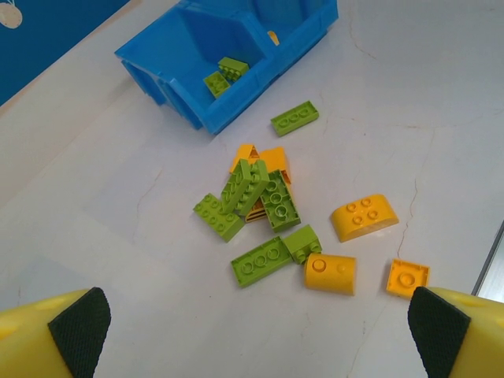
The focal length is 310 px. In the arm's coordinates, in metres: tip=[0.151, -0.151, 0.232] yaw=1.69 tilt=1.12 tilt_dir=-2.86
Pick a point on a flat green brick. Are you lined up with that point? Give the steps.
Flat green brick: pixel (295, 118)
Spot straight below the gripper: (341, 376)
Error right in the image ≈ -0.009 m
Error up in the image ≈ 0.315 m
Image right, in the arm's axes = (cos(yaw), sin(yaw)) = (cos(1.69), sin(1.69)) = (-0.119, 0.993)
Image up, in the arm's axes = (-sin(yaw), cos(yaw)) = (-0.993, -0.119)
Move = error right · image right + error up · image up = -0.009 · (-0.119, 0.993) + 0.315 · (-0.993, -0.119) = (-0.312, -0.046) m
Target = tip + move = (0.151, -0.151) + (-0.312, -0.046) = (-0.161, -0.197) m
Length of the move = √((-0.312)² + (-0.046)²) = 0.315 m
Lined up (within 0.02 m)? 0.315 ≥ 0.02, so no
